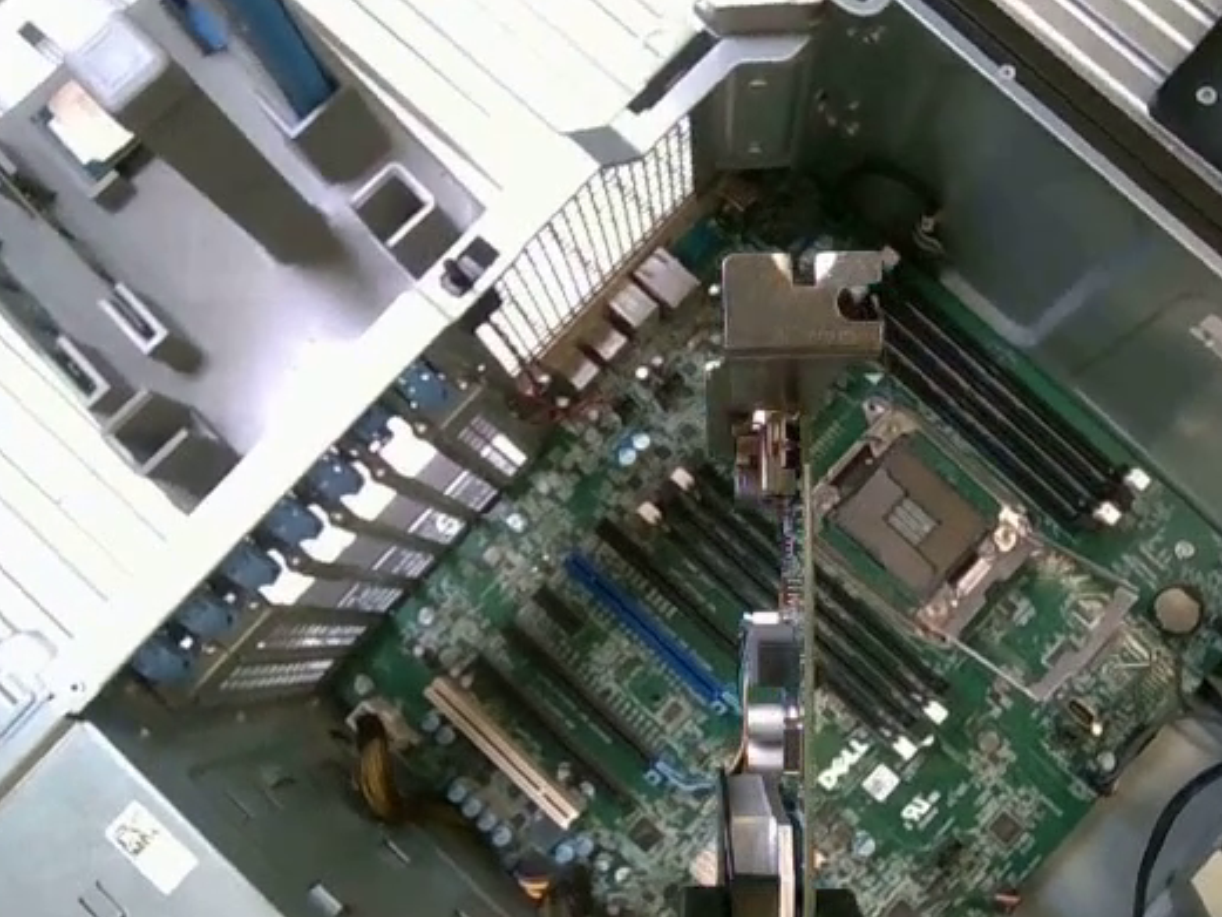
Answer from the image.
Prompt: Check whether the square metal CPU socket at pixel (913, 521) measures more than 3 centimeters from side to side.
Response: Yes.

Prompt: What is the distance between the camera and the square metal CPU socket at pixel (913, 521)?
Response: 41.1 centimeters.

